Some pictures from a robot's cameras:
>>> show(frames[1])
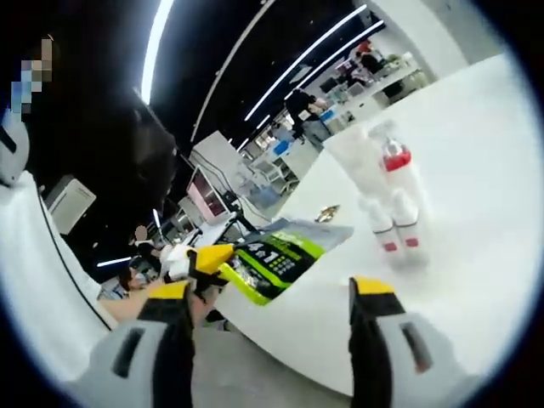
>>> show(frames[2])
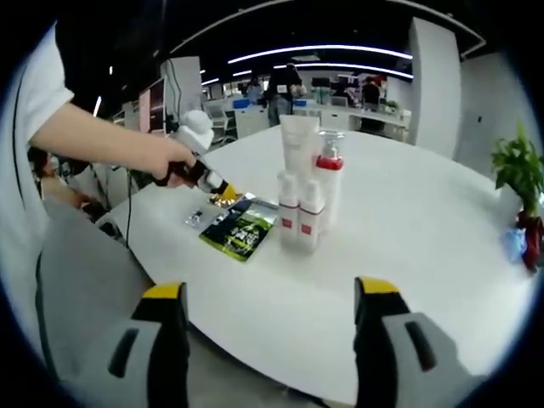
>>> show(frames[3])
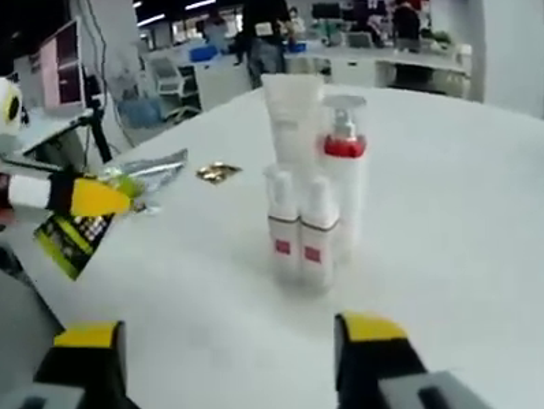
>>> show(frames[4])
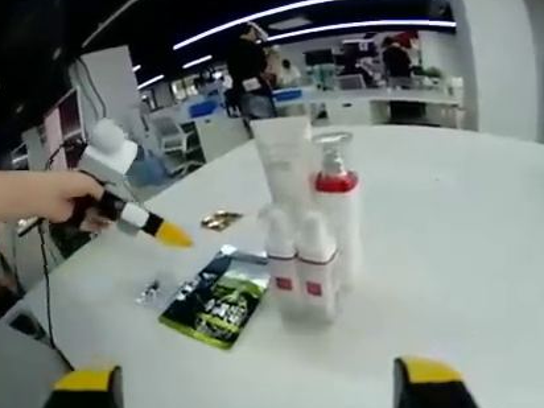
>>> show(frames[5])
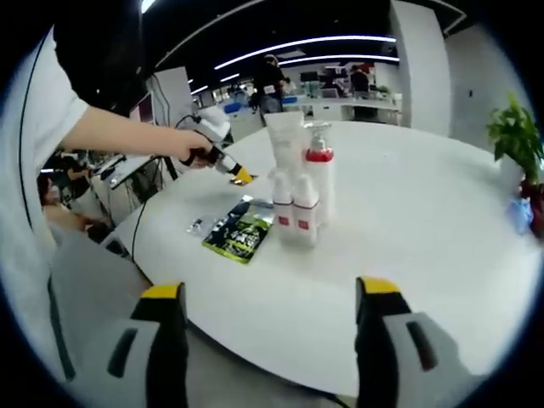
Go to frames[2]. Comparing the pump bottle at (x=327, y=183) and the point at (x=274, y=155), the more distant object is the point at (x=274, y=155).
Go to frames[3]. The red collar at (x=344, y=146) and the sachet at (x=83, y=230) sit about 0.22 metres from each other.
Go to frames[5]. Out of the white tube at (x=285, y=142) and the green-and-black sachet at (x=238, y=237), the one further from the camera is the green-and-black sachet.
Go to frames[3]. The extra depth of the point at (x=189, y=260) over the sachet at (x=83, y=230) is 0.14 metres.
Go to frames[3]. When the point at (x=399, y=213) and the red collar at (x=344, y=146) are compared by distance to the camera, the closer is the red collar at (x=344, y=146).
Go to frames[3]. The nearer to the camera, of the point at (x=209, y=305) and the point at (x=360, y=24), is the point at (x=209, y=305).
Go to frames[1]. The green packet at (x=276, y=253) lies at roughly 0.16 metres from the camera.
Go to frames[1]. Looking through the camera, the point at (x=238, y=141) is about 5.22 metres away.
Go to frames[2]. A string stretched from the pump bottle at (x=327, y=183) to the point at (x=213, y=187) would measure 0.20 metres.
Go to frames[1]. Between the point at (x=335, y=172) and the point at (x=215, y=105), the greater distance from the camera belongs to the point at (x=215, y=105).
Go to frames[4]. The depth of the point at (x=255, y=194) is 0.59 metres.
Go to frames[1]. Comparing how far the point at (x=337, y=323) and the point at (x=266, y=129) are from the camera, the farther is the point at (x=266, y=129).
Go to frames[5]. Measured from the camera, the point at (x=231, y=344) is 0.16 metres away.
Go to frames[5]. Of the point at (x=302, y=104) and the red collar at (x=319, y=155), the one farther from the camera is the point at (x=302, y=104).
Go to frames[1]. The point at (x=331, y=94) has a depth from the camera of 4.02 metres.
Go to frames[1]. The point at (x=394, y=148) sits 0.16 metres from the camera.
